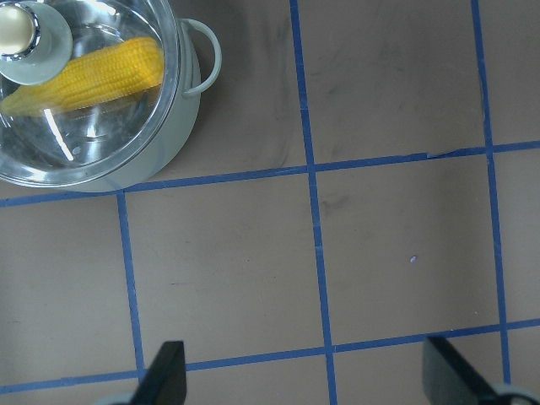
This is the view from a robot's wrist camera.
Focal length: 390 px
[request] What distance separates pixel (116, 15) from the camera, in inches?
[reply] 16.8 inches or so.
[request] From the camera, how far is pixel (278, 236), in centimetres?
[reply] That's 50.3 centimetres.
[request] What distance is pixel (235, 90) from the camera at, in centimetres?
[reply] Roughly 49.3 centimetres.
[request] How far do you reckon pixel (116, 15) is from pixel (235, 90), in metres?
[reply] Roughly 0.155 metres in a straight line.
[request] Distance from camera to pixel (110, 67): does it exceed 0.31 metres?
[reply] yes
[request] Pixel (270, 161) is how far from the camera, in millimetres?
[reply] Roughly 498 millimetres.
